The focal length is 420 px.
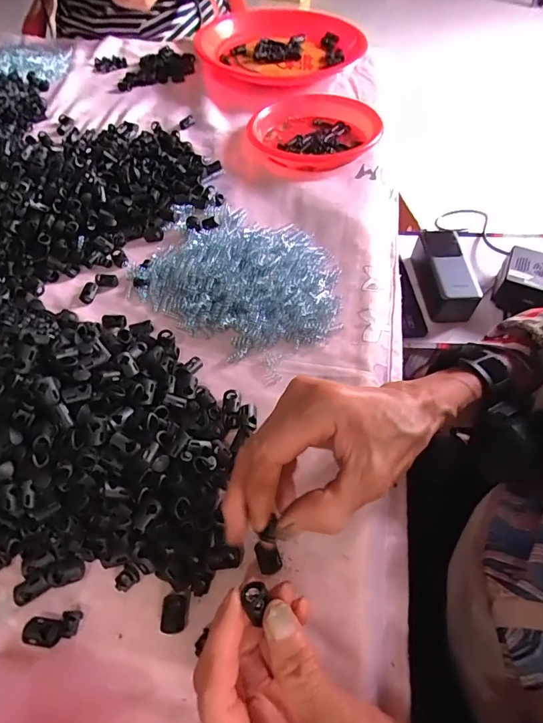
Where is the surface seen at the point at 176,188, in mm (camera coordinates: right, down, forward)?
(-108, -196, 466)

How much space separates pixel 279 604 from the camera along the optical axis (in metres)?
0.206

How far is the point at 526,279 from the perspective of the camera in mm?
546

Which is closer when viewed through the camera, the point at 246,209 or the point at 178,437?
the point at 178,437

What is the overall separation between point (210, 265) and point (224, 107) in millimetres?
365

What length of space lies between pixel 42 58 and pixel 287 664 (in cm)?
90.2

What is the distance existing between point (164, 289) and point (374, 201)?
0.847 ft

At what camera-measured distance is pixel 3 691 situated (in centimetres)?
23.7

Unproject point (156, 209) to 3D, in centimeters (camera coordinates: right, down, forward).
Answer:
(-12.4, -16.4, 44.6)

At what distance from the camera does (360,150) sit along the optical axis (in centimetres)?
48.7

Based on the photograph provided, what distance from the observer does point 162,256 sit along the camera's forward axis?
16.44 inches

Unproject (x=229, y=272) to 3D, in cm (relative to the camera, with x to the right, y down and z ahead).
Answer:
(-3.9, -8.2, 38.1)

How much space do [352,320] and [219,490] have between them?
186mm

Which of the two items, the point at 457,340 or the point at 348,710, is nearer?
the point at 348,710

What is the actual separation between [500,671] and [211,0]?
1.047 metres

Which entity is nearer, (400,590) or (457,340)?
(400,590)

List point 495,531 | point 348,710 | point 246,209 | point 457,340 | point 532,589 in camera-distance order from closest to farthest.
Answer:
point 348,710, point 532,589, point 495,531, point 246,209, point 457,340

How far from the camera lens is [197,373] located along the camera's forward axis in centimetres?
35.1

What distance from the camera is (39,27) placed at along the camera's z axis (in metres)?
0.884

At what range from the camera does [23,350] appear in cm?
28.6

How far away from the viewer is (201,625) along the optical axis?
0.254m

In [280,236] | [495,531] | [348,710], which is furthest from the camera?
[280,236]

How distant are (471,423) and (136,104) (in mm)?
607
